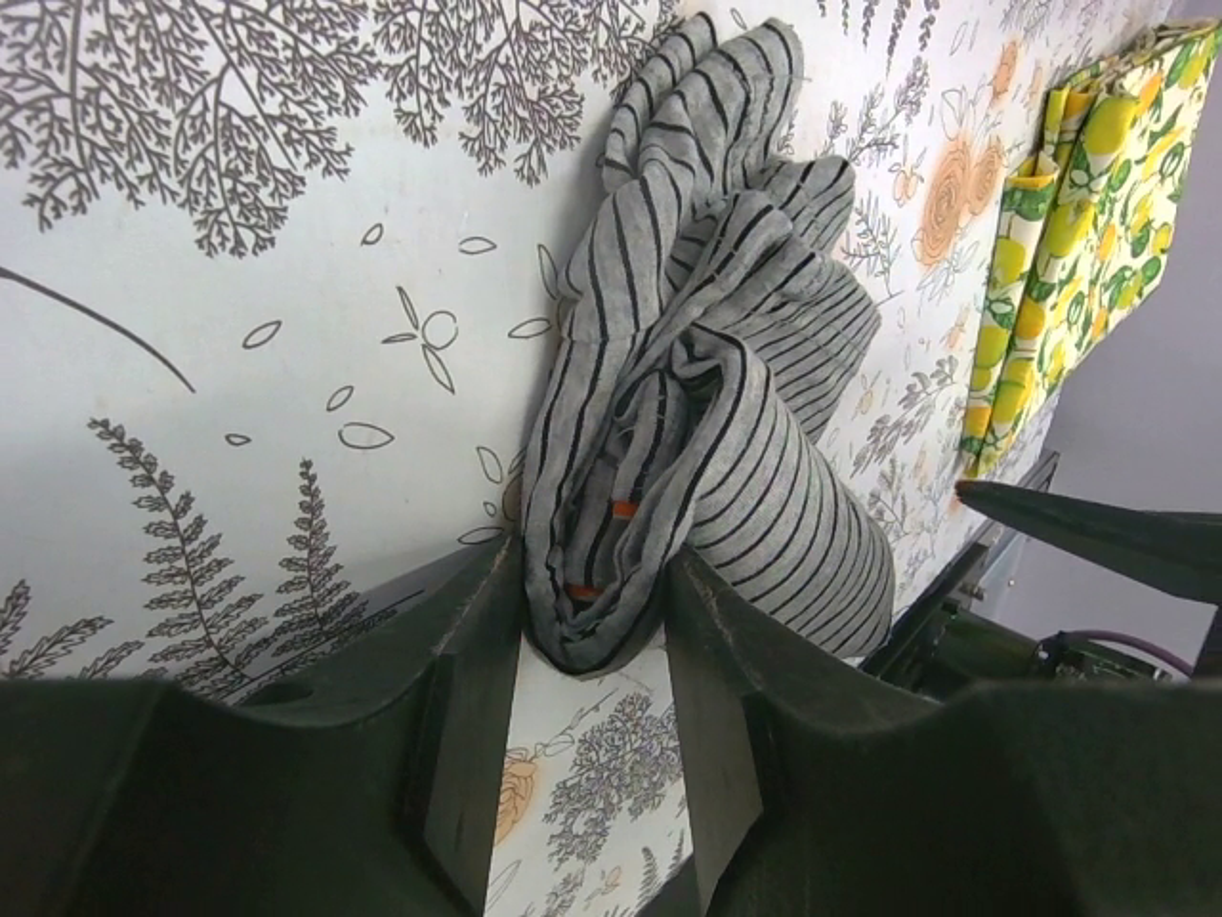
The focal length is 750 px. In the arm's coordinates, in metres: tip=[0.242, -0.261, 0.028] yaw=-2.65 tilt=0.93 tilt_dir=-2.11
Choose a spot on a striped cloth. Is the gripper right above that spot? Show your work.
Striped cloth: pixel (715, 342)
Where the gripper would land: (589, 555)
Gap right in the picture ≈ 0.021 m
Gap up in the picture ≈ 0.042 m
Picture right, in the arm's axes = (cos(yaw), sin(yaw)) = (cos(-2.65), sin(-2.65)) = (-0.882, -0.472)
Picture up, in the arm's axes = (-sin(yaw), cos(yaw)) = (0.472, -0.882)
Move = gap right × picture right + gap up × picture up = 0.021 × (-0.882, -0.472) + 0.042 × (0.472, -0.882) = (0.001, -0.047) m
Goal = tip + move = (0.242, -0.261) + (0.001, -0.047) = (0.243, -0.308) m
Length of the move = √(0.001² + (-0.047)²) = 0.047 m
Lined up (within 0.02 m)? 0.047 ≥ 0.02, so no
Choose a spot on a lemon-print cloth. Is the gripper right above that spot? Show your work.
Lemon-print cloth: pixel (1045, 314)
Where the gripper would land: (589, 555)
Gap right in the picture ≈ 0.314 m
Gap up in the picture ≈ -0.008 m (measured in the arm's xy plane; from this camera angle, the point appears above the landing spot)
Picture right, in the arm's axes = (cos(yaw), sin(yaw)) = (cos(-2.65), sin(-2.65)) = (-0.882, -0.472)
Picture up, in the arm's axes = (-sin(yaw), cos(yaw)) = (0.472, -0.882)
Move = gap right × picture right + gap up × picture up = 0.314 × (-0.882, -0.472) + (-0.008) × (0.472, -0.882) = (-0.281, -0.141) m
Goal = tip + move = (0.242, -0.261) + (-0.281, -0.141) = (-0.039, -0.402) m
Length of the move = √((-0.281)² + (-0.141)²) = 0.314 m
Lined up (within 0.02 m)? 0.314 ≥ 0.02, so no
